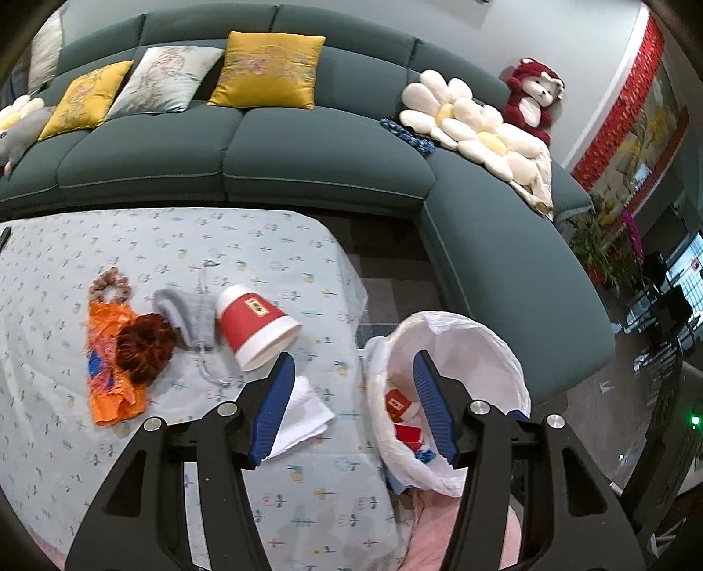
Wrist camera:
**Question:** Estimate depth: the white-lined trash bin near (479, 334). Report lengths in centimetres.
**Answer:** I'd say 38.1 cm.

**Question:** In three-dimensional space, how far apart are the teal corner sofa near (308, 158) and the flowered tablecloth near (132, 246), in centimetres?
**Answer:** Estimated: 56.9 cm.

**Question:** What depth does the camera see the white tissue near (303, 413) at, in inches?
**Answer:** That's 10.4 in.

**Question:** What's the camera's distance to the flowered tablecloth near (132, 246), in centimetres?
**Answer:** About 31.7 cm from the camera.

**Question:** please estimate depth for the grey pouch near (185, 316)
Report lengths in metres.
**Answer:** 0.273 m or so.

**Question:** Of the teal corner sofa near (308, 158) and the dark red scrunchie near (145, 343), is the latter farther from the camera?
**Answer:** No

